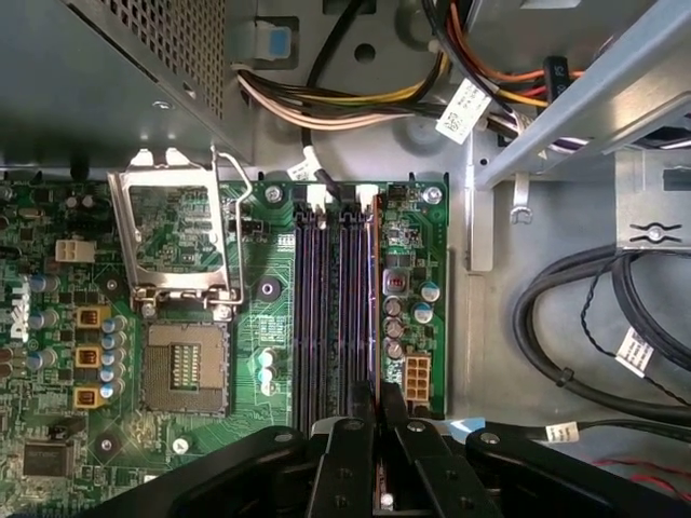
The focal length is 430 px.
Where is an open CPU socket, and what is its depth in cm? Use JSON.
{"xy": [188, 366], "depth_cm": 19.6}
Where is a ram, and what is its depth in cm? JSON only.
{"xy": [377, 396], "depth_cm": 15.1}
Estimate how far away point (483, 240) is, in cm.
19.4
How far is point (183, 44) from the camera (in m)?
0.132
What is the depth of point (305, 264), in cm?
19.0
